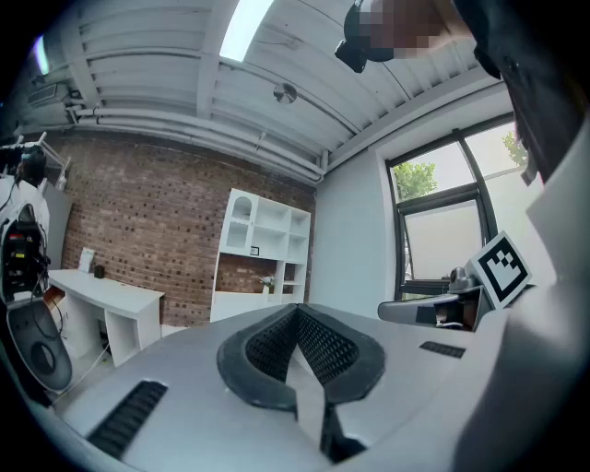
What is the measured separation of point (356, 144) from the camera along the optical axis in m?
1.49

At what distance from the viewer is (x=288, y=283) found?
58.62 inches

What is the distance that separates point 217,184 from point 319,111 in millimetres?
1482

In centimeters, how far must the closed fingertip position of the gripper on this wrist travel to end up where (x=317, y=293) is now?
191.3

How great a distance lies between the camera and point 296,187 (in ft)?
6.86

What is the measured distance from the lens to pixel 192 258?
1.26 metres

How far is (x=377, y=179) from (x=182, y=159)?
2302 millimetres

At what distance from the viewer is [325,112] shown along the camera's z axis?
1289 millimetres

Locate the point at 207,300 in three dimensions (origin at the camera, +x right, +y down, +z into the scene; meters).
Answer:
(-0.945, 0.729, 1.276)

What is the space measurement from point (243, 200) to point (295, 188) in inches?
37.80

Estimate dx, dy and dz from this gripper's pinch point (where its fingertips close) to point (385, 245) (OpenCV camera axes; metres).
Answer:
(0.855, 0.061, 1.082)

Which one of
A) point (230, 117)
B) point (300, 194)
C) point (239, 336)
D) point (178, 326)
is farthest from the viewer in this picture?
point (300, 194)

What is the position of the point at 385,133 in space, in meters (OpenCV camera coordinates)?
(1.036, -1.155, 1.222)

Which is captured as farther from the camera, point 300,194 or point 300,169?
point 300,194

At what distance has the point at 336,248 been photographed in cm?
172.2

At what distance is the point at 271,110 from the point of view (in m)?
1.30

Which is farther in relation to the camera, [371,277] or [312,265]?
[312,265]

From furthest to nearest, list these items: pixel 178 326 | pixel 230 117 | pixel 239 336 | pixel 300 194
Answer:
pixel 300 194 > pixel 230 117 > pixel 178 326 > pixel 239 336

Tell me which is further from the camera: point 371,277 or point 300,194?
point 300,194

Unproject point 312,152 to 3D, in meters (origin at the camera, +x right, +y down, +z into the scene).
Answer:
(0.269, -1.246, 1.948)

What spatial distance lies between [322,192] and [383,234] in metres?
1.23

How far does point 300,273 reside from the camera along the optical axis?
167.5cm

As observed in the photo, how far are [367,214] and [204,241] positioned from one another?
1808 mm

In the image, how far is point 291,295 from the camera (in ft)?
5.62

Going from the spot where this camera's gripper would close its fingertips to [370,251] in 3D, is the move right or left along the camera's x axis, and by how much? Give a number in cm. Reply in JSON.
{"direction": "right", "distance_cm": 75.9}

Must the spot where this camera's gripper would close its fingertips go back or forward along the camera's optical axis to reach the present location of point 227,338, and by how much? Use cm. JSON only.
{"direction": "back", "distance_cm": 5.1}

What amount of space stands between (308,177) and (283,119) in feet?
2.84
